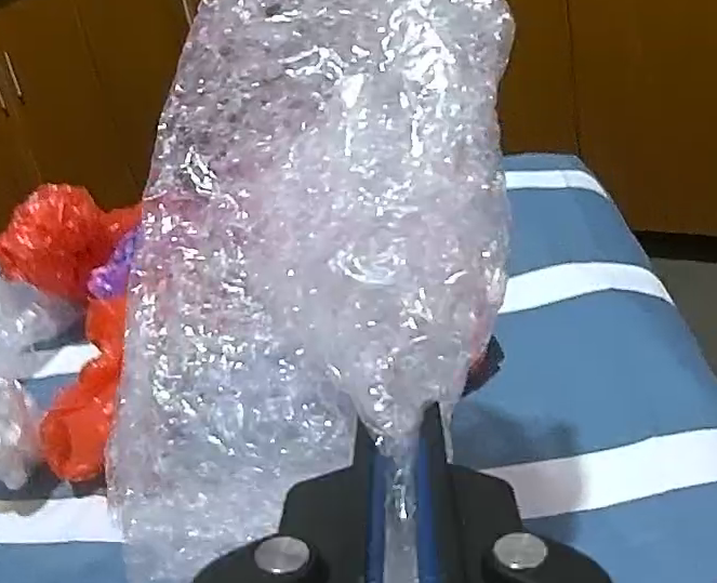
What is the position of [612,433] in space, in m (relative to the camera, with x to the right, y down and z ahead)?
(0.108, 0.062, 0.266)

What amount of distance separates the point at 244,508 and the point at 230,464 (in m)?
0.010

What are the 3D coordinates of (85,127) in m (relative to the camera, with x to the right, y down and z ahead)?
(-0.677, -0.397, 1.509)

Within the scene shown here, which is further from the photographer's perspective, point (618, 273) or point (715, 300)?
point (715, 300)

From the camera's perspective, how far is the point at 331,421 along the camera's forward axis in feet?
0.430

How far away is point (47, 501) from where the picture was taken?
0.302m

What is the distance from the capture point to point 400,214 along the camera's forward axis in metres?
0.124

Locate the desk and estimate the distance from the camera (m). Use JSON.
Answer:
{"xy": [619, 314], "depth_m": 0.325}

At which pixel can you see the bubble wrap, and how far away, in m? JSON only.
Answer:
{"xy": [327, 227], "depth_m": 0.130}

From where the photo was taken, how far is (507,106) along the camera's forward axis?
3.677ft

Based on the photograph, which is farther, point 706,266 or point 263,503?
point 706,266

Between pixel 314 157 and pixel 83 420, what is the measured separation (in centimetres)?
20.1

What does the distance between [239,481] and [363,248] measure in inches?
2.29

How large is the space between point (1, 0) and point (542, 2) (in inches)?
45.29

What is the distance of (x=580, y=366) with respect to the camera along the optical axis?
304mm

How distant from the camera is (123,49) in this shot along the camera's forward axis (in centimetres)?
144.5

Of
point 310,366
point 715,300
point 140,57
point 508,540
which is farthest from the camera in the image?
point 140,57

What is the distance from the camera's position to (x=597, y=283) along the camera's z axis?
34.8cm

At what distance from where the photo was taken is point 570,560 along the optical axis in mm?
76
